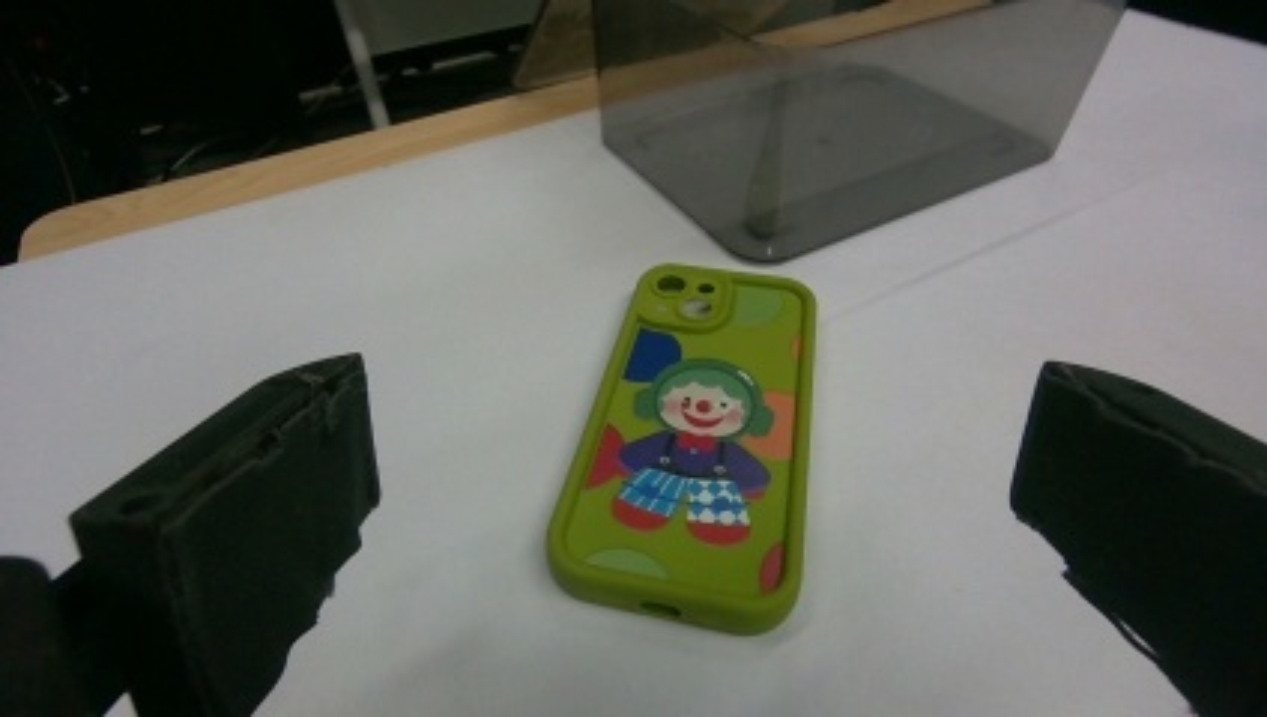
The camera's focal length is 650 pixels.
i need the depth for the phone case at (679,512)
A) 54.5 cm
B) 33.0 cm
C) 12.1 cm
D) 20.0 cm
D
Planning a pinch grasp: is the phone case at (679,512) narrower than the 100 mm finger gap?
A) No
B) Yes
B
